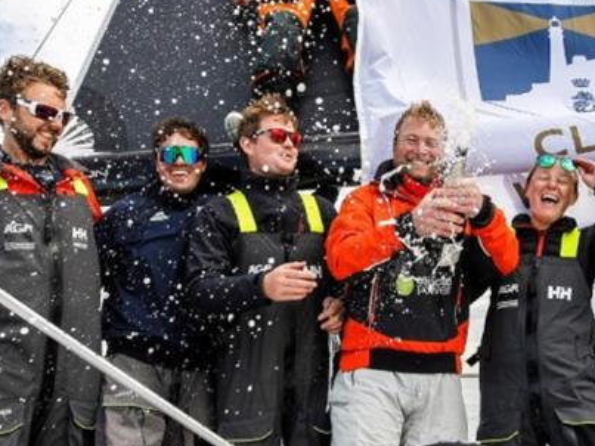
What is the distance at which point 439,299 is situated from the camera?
8.68ft

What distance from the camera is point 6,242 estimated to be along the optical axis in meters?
2.70

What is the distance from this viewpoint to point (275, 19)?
3.61 meters

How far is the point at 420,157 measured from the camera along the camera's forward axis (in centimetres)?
277

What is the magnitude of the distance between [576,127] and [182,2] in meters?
1.99

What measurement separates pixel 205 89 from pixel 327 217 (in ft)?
3.67

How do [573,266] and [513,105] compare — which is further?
[513,105]

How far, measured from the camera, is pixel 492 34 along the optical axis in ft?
11.4

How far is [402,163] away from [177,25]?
1.72 metres

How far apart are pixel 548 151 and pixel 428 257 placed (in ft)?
2.70

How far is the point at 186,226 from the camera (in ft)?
9.86

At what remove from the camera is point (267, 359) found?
2.73 metres

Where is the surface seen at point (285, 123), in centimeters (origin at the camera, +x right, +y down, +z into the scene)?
(-4, -33, 298)

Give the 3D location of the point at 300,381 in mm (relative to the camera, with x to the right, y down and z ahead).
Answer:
(12, 491, 2759)

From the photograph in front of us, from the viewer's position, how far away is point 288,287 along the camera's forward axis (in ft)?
8.20

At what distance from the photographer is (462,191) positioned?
2.37 m

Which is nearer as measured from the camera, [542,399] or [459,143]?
[542,399]

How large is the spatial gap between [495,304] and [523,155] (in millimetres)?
703

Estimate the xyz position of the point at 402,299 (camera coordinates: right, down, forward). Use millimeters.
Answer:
(313, 227, 2624)

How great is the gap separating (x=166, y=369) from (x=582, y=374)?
1297 millimetres
